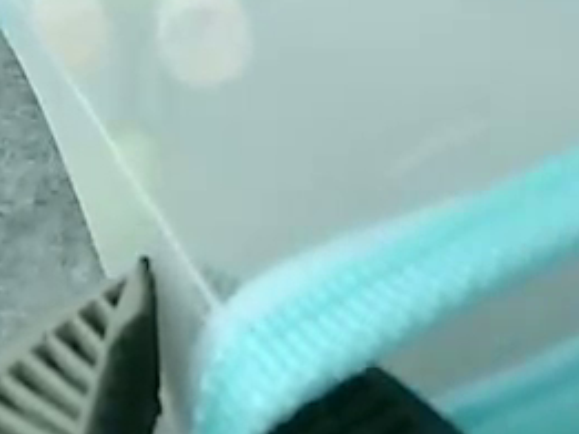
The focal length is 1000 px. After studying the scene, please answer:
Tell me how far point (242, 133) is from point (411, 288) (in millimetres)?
91

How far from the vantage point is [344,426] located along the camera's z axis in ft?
0.33

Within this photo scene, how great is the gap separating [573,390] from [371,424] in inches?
1.55

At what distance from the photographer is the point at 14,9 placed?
231 mm

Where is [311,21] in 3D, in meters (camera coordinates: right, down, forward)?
(0.005, -0.044, 0.220)

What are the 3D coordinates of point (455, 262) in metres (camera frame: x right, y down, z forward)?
(0.017, 0.005, 0.103)

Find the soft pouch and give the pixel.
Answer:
(458,54)

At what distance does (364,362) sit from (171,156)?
9.0cm

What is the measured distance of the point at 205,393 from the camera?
4.04 inches

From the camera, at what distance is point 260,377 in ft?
0.33

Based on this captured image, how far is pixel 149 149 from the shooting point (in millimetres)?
184

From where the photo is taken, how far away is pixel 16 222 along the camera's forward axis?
23.1 cm

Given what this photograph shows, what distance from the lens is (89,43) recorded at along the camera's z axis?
214 mm

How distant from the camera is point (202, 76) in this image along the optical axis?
20.3cm
